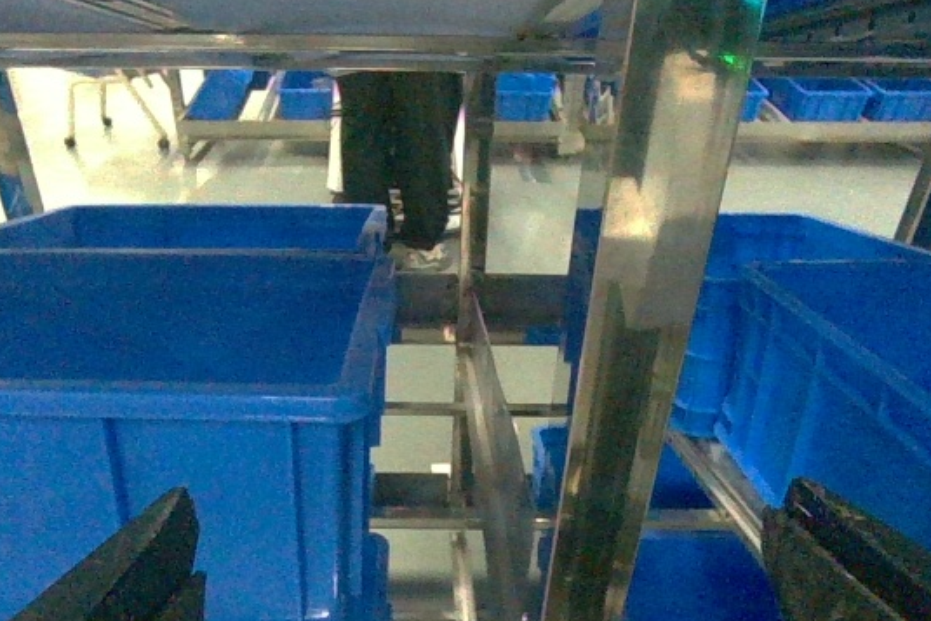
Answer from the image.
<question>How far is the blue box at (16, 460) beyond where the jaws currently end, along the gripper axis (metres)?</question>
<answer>0.219 m</answer>
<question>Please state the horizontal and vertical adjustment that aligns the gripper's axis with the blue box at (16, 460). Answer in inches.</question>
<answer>left: 9.1 in and down: 7.1 in</answer>
